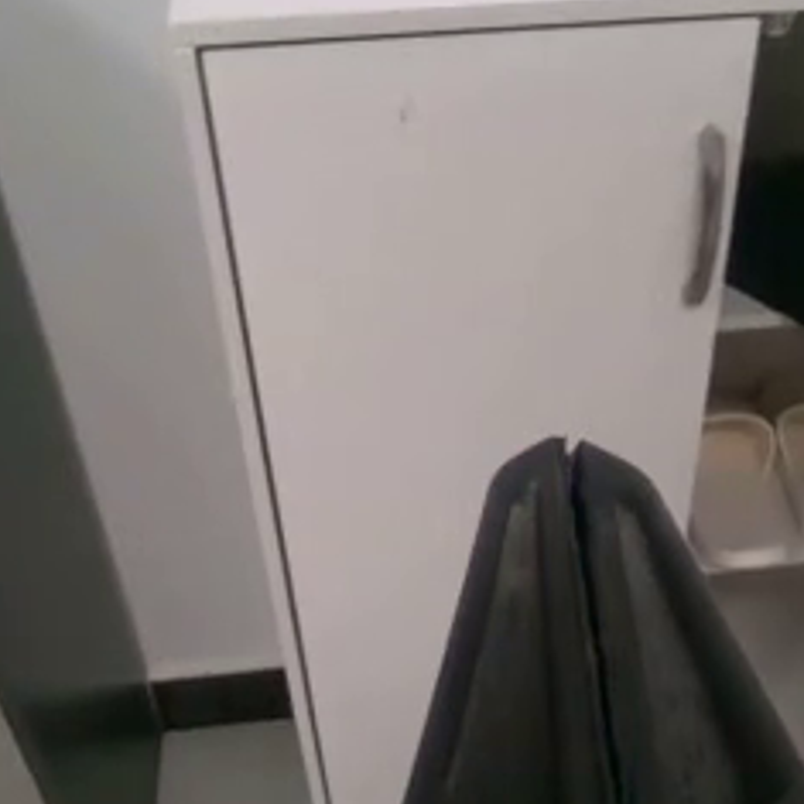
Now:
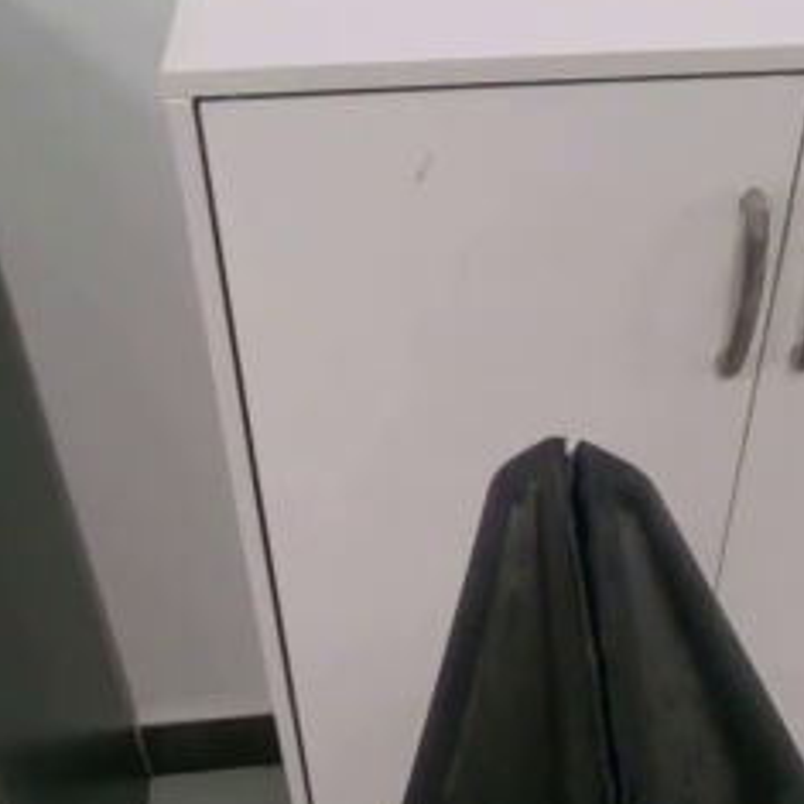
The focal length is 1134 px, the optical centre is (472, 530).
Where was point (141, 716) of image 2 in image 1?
[153, 672]
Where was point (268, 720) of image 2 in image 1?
[278, 672]
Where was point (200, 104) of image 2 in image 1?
[202, 53]
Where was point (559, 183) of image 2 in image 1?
[530, 124]
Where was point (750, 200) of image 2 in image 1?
[707, 137]
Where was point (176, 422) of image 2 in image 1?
[181, 381]
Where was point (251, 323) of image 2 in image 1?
[252, 259]
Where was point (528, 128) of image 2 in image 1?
[501, 72]
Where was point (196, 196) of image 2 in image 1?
[200, 139]
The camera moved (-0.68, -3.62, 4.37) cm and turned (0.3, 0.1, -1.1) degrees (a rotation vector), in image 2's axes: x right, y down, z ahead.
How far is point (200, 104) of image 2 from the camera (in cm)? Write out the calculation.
In image 1: (202, 53)
Lens distortion: small
With the camera's turn undone = (202, 53) rotated by (-0.3, -0.1, 1.1) degrees = (210, 55)
Shift in y = 55 - 104 = -49 px
Pixels from centre = 55 - 530 = -475 px
Depth = (focal length × move down - pixels from centre × move ahead) / shift = (1134 × (-3.62) - (-475) × 4.37) / (-49) = (-4105.08 - (-2075.75)) / (-49) = -2029.33 / (-49) = 41.4 cm
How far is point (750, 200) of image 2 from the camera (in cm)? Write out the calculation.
In image 1: (707, 137)
Lens distortion: small
With the camera's turn undone = (707, 137) rotated by (-0.3, -0.1, 1.1) degrees = (712, 148)
Shift in y = 148 - 200 = -52 px
Pixels from centre = 148 - 530 = -382 px
Depth = (focal length × move down - pixels from centre × move ahead) / shift = (1134 × (-3.62) - (-382) × 4.37) / (-52) = (-4105.08 - (-1669.34)) / (-52) = -2435.74 / (-52) = 46.8 cm
